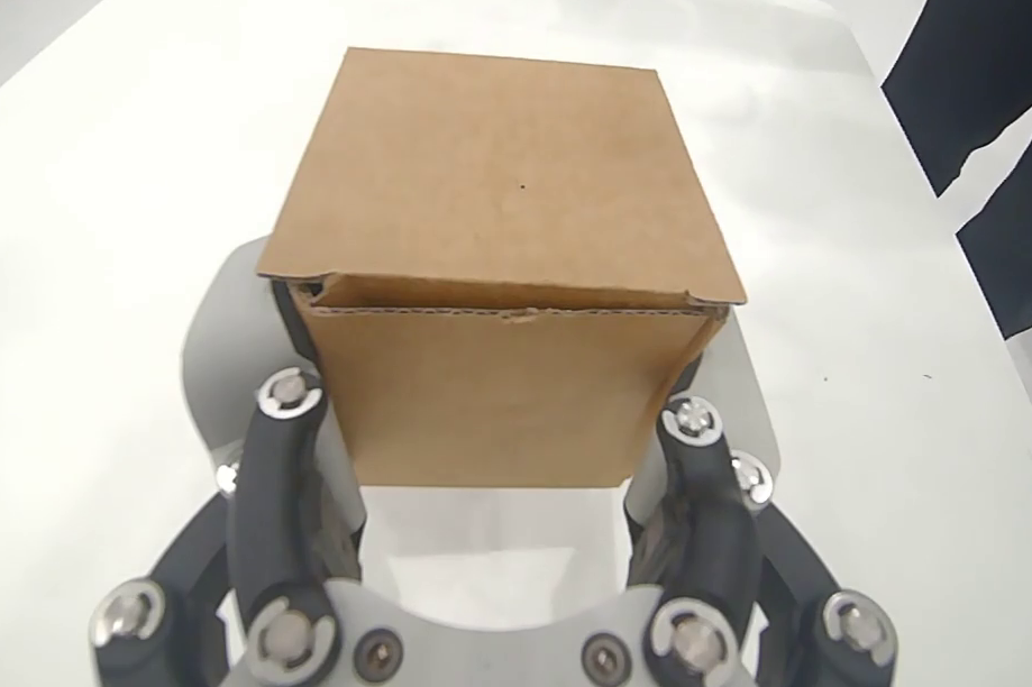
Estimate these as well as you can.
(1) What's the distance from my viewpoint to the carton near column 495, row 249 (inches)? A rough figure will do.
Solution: 4
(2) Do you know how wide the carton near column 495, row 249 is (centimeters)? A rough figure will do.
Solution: 8
